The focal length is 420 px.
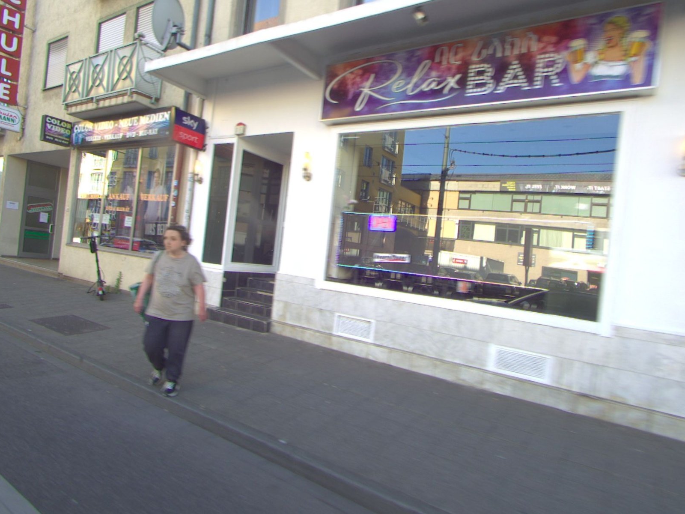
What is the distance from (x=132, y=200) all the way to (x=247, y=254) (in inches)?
155

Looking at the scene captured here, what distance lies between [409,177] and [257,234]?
11.8 feet

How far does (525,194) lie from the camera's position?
10042 millimetres

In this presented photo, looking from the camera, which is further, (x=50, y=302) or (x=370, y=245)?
(x=50, y=302)

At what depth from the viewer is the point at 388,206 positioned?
1382 cm

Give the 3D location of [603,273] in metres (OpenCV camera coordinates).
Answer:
(2.68, 0.16, 4.28)

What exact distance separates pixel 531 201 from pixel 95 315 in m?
10.3

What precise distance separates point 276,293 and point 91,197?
21.2 ft

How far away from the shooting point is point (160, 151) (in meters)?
9.56

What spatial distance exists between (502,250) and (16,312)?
7781 millimetres

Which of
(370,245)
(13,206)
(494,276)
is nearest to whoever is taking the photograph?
(494,276)

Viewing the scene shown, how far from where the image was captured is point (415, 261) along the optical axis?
5372mm

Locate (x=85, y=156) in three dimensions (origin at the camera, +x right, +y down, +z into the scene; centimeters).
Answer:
(-650, -245, 1091)

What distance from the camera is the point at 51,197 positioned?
14314 millimetres

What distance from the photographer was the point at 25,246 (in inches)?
543

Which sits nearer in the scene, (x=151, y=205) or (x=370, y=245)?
(x=370, y=245)

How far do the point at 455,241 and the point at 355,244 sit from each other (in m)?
1.48

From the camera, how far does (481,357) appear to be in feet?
15.9

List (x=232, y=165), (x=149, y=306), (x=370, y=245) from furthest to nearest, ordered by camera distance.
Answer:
(x=232, y=165)
(x=370, y=245)
(x=149, y=306)

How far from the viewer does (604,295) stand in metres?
4.22

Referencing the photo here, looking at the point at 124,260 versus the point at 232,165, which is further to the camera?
the point at 124,260

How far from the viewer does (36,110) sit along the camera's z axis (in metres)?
12.2

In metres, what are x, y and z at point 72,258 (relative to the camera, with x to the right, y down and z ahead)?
(-6.57, 0.04, 10.45)
